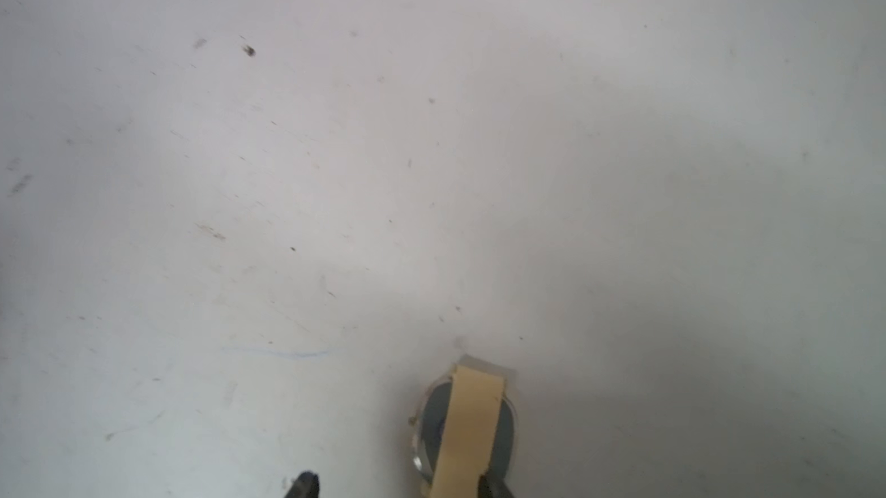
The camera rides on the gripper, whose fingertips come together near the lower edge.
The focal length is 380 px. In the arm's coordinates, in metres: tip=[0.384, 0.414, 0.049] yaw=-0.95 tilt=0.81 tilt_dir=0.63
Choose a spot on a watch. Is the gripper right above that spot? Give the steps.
Watch: pixel (463, 438)
Where the gripper would land: (402, 474)
Offset right in the image ~ 0.020 m
Offset up in the image ~ 0.010 m
Image right, in the arm's axes = (cos(yaw), sin(yaw)) = (cos(-0.95), sin(-0.95)) = (0.582, -0.813)
Image up, in the arm's axes = (-sin(yaw), cos(yaw)) = (0.813, 0.582)
Move = offset right * image right + offset up * image up = 0.020 * (0.582, -0.813) + 0.010 * (0.813, 0.582) = (0.020, -0.010) m
Target = tip + move = (0.384, 0.414) + (0.020, -0.010) = (0.404, 0.404) m
Length of the move = sqrt(0.020**2 + (-0.010)**2) = 0.022 m
Lined up (within 0.02 m)? 0.022 >= 0.02, so no
